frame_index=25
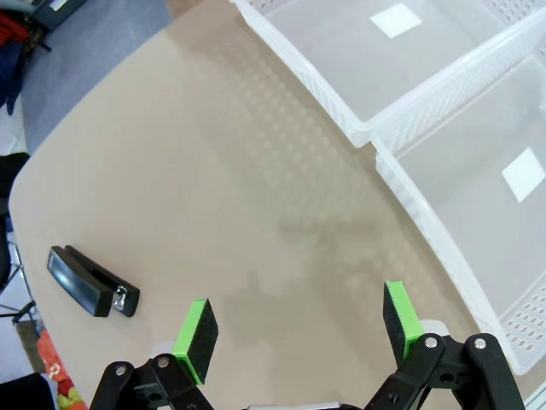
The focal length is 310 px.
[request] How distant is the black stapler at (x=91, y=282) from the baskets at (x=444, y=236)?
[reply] 11.5 inches
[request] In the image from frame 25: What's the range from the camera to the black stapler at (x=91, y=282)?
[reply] 9.8 inches
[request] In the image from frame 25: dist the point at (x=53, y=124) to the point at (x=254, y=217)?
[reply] 77.5 inches
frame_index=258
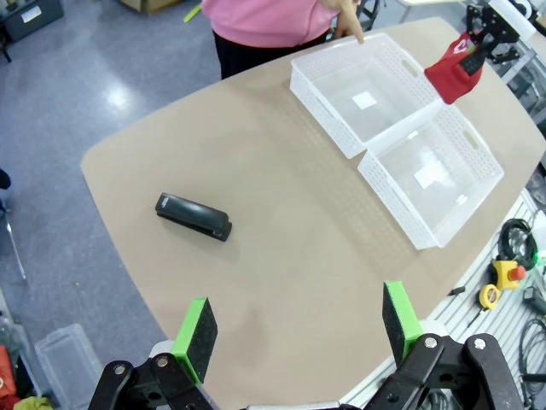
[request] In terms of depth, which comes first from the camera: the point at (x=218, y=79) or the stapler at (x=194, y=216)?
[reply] the stapler at (x=194, y=216)
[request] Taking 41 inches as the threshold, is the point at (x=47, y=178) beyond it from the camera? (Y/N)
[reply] Y
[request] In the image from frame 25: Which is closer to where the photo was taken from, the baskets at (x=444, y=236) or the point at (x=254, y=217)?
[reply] the baskets at (x=444, y=236)
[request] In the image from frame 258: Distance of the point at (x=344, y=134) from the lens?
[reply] 20.8 inches
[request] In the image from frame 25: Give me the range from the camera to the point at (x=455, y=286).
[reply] 9.3 inches
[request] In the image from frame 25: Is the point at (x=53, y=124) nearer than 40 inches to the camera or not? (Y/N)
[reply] N
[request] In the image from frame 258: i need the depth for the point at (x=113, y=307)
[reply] 47.8 inches
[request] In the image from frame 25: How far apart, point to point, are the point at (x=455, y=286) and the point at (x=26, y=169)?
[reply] 21.8 inches
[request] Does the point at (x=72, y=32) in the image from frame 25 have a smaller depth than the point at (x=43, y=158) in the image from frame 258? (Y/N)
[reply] N
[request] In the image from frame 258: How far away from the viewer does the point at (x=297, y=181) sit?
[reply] 21.1 inches
